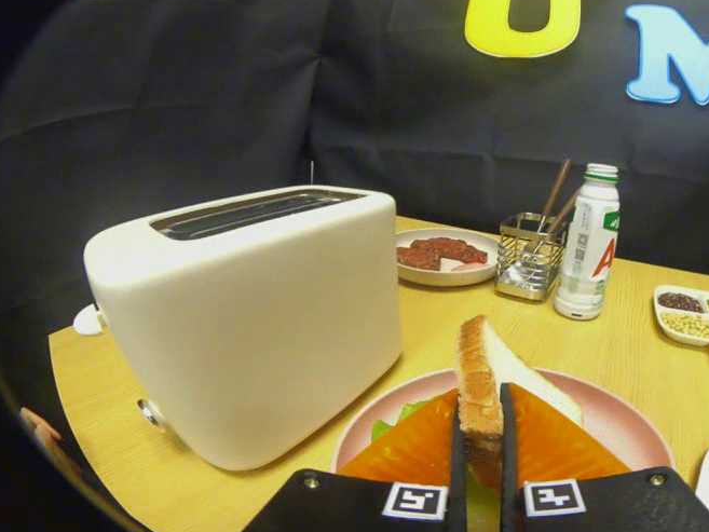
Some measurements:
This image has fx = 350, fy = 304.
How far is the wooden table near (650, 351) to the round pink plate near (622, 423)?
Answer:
roughly 5.9 inches
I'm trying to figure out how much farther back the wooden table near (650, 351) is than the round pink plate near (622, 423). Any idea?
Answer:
roughly 3.4 inches
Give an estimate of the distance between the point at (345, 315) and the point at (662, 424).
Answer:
roughly 10.5 inches
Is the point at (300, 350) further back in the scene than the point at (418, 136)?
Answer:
no
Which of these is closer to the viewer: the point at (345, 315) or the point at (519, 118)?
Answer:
the point at (345, 315)
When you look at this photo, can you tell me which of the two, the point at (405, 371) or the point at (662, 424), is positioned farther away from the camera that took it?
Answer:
the point at (405, 371)
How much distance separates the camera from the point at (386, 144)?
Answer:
roughly 35.1 inches
